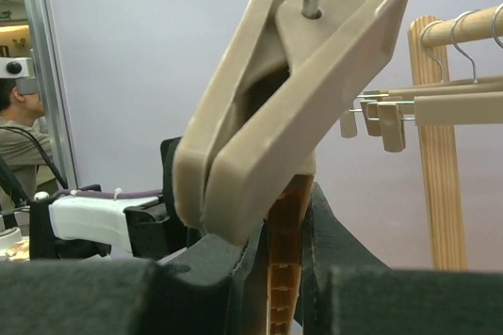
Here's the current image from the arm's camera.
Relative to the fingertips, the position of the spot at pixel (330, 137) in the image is higher.
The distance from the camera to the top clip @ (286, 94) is 75 millimetres.
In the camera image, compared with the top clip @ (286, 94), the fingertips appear lower.
